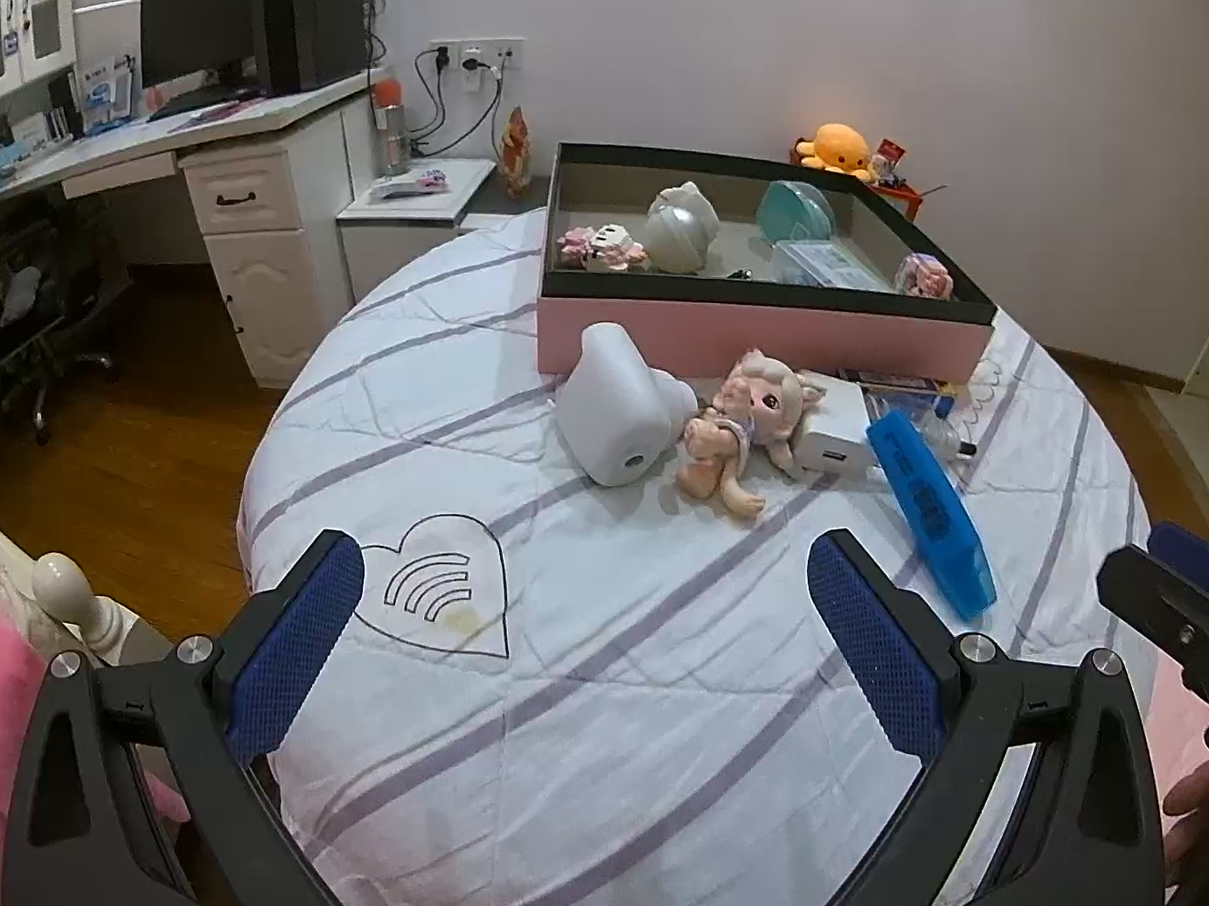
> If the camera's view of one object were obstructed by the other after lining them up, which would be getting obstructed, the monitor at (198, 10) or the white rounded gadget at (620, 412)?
the monitor
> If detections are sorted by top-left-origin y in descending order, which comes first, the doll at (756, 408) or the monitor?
the doll
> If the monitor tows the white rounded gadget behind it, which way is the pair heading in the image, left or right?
left
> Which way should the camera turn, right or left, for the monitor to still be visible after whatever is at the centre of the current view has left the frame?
left
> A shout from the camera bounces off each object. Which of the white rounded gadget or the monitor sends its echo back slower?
the monitor
